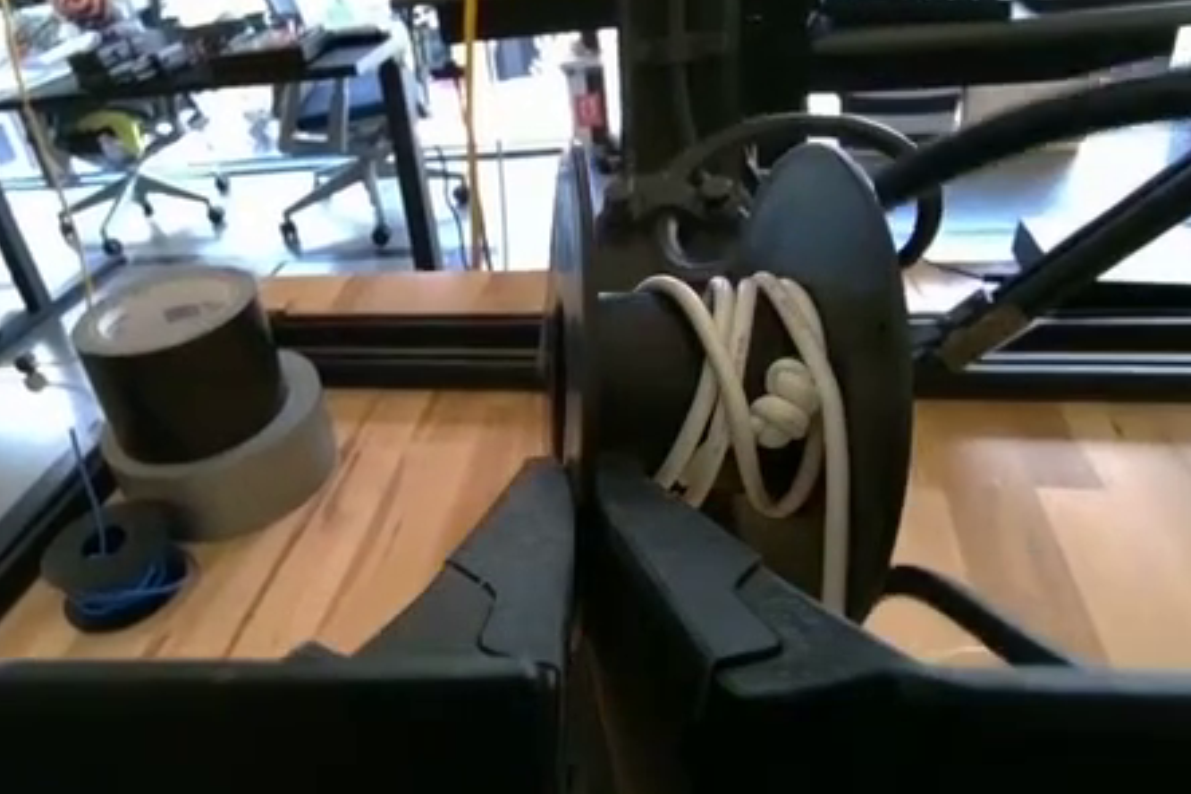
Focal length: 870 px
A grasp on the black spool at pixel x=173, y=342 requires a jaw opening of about ten centimetres.
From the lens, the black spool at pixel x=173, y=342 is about forty-six centimetres away.
